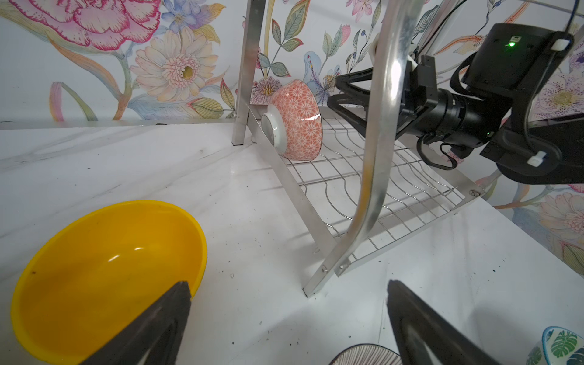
Camera-to-orange-yellow bowl seen at 104,277 range? No need to be exact.
Answer:
7 inches.
Farther one, the point at 362,38 or the point at 207,201?
Answer:
The point at 362,38.
I'd like the distance from the camera to the point at 70,304. No need to be exact.
Answer:
6 inches.
From where the camera stands, is the point at 161,341 or the point at 407,106 closer?
Answer:
The point at 161,341.
What's the distance to the point at 131,196 from the camera position? No need to be exact.
Answer:
10 inches.
does the point at 424,40 exceed 13 inches in distance from the camera
(Y/N)
Answer:
Y.
The point at 70,304 from the orange-yellow bowl seen at 104,277, distance? No need to be exact.
Answer:
1 inch.
